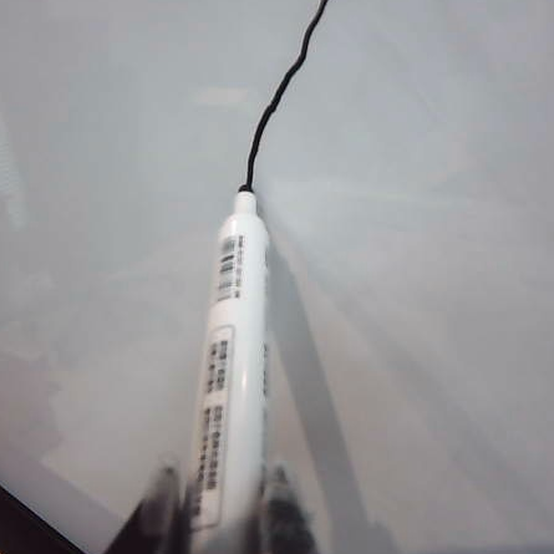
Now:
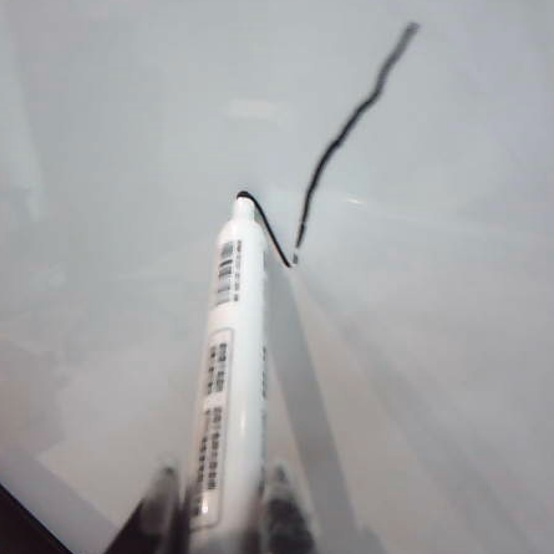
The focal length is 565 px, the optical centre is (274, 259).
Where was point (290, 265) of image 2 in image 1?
hidden
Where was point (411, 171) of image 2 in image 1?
[339, 127]
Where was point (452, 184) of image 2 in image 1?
[376, 136]
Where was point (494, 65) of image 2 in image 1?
[401, 20]
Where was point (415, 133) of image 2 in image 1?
[339, 91]
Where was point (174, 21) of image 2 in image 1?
[116, 3]
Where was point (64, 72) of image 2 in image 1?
[18, 63]
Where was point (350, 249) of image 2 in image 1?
[293, 208]
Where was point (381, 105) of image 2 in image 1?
[307, 67]
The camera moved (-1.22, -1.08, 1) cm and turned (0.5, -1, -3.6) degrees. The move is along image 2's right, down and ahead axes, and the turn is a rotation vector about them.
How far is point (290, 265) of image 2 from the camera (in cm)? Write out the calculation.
Match in image 1: hidden, so can't triangulate
Depth ≈ 18.3 cm
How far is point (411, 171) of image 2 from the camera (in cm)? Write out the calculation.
Match in image 1: (339, 127)
Lens distortion: small
With the camera's turn undone = (339, 127) rotated by (-0.5, 1, 3.6) degrees = (357, 137)
Shift in x = 357 − 411 = -54 px
Pixels from centre = 357 − 274 = 83 px
Depth = (focal length × move right − pixels from centre × move ahead) ÷ shift = (565 × (-1.22) − 83 × 1) ÷ (-54) = (-689.3 − 83) ÷ (-54) = -772.3 ÷ (-54) = 14.3 cm
